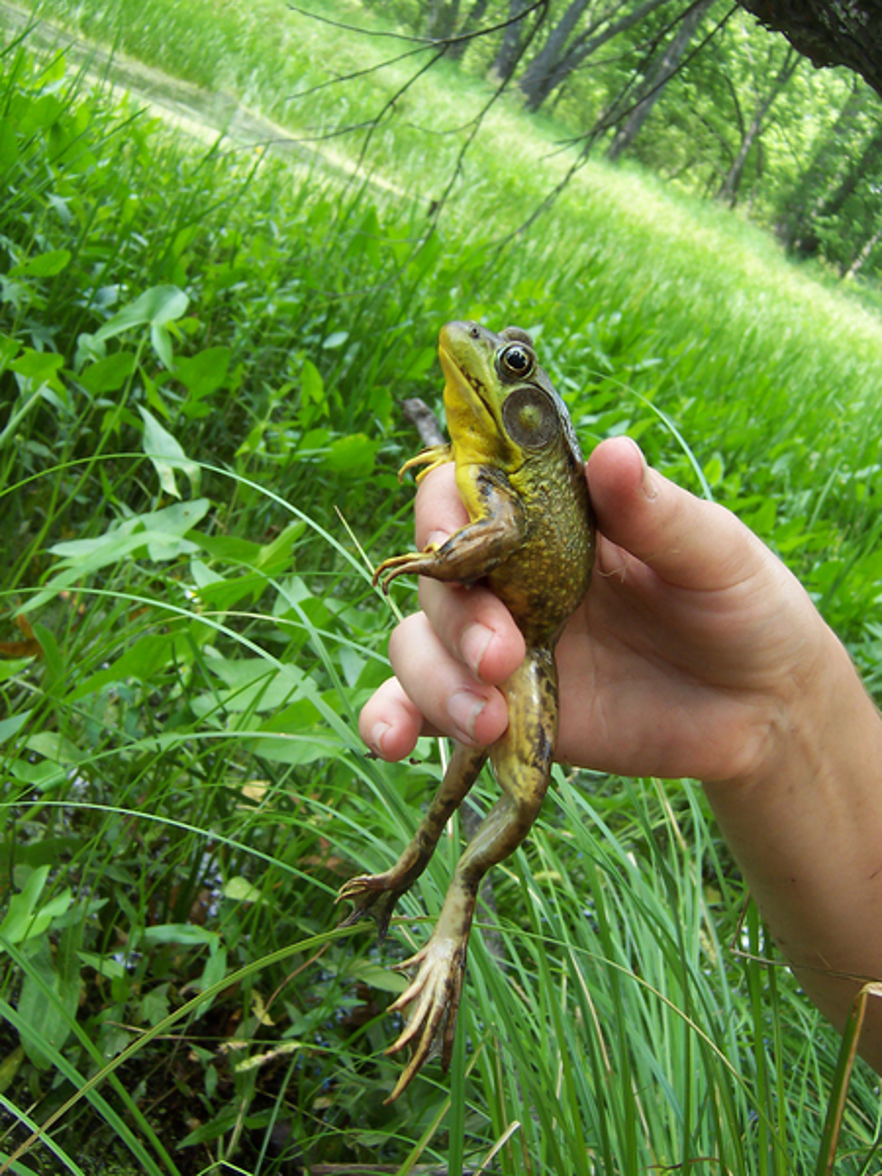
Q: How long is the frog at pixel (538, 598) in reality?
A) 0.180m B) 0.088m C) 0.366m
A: A
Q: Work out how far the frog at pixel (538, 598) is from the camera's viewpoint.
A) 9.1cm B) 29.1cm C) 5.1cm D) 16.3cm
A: B
